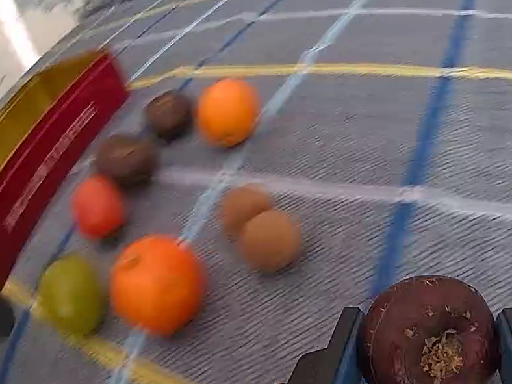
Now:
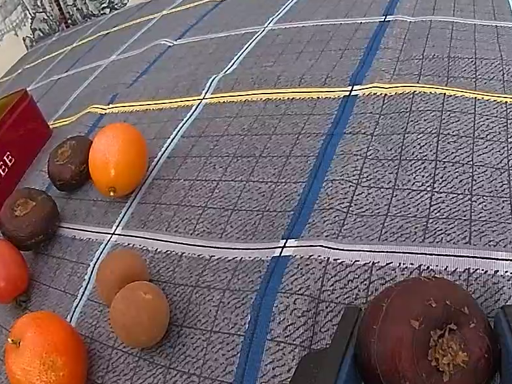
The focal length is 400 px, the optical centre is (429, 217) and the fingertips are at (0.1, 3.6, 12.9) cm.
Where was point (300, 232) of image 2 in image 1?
[419, 182]
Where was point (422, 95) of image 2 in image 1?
[506, 81]
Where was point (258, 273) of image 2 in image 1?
[383, 214]
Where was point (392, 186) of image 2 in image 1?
[491, 151]
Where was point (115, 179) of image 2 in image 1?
[232, 126]
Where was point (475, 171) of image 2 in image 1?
out of view
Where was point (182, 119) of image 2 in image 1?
[282, 84]
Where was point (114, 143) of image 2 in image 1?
[231, 94]
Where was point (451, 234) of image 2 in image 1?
out of view
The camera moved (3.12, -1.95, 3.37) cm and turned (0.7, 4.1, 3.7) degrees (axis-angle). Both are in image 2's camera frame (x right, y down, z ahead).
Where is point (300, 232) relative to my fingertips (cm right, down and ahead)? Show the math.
In image 1: (419, 182)
Lens distortion: small
Corrected for the turn = (419, 182) rotated by (-0.7, -4.1, -3.7) degrees = (388, 188)
Shift in x = 388 - 300 = 88 px
Pixels from centre = 388 - 429 = -41 px
Depth = (focal length * move right - pixels from centre * move ahead) / shift = (400 * 3.12 - (-41) * 3.37) / 88 = (1248 - (-138.17)) / 88 = 1386.17 / 88 = 15.8 cm
Right of the camera: about -5.3 cm
Down from the camera: about 0.6 cm
Offset = (right, down, depth) - fingertips = (-5.3, 0.6, 15.8) - (0.1, 3.6, 12.9) = (-5.4, -3.0, 2.9) cm
Is that point where the fingertips would close? no
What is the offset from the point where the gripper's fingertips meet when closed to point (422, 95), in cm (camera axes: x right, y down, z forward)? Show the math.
In image 1: (506, 81)
Lens distortion: too large to triangulate
Depth: about 21.0 cm
Right of the camera: about -0.4 cm
Down from the camera: about -6.6 cm
Offset = (right, down, depth) - fingertips = (-0.4, -6.6, 21.0) - (0.1, 3.6, 12.9) = (-0.5, -10.2, 8.1) cm
Is that point where the fingertips would close? no
